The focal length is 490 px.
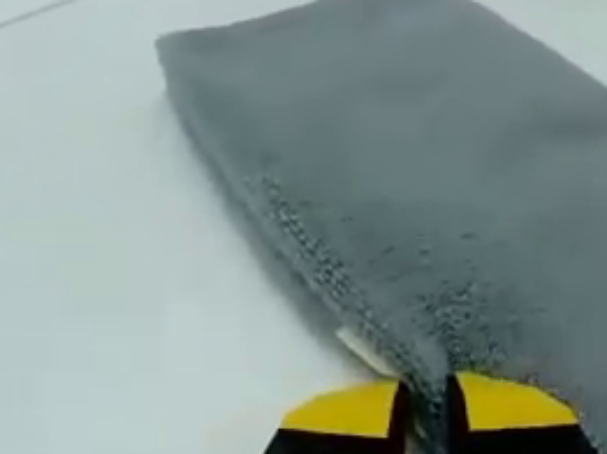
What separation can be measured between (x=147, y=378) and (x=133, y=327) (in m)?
0.018

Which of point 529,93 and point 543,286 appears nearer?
point 543,286

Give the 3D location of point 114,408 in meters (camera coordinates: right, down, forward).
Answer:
(-0.058, 0.053, 0.130)

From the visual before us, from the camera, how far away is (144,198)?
0.183 metres

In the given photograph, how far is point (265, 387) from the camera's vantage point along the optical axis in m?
0.135

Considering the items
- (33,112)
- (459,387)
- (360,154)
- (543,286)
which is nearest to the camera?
(459,387)

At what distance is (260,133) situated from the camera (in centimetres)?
17.6

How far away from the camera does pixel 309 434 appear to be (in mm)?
91

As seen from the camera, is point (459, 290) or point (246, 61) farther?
point (246, 61)

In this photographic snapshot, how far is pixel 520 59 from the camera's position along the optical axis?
209mm

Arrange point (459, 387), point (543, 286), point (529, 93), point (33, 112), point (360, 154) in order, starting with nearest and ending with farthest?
1. point (459, 387)
2. point (543, 286)
3. point (360, 154)
4. point (529, 93)
5. point (33, 112)

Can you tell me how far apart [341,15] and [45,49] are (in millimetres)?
188

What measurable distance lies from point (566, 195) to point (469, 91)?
64 millimetres

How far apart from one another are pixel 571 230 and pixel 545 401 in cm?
7.5

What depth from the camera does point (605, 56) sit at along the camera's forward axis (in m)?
0.260

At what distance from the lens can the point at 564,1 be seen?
31.9 centimetres

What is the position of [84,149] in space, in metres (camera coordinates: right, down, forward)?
(-0.100, -0.030, 0.202)

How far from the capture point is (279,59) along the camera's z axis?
204mm

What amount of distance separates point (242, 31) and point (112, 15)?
0.131 metres

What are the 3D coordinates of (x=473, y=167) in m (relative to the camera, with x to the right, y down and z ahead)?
(0.058, -0.020, 0.161)

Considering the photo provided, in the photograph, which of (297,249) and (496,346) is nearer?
(496,346)

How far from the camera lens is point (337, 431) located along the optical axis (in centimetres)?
9.1

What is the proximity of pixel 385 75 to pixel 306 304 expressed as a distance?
10.4 centimetres
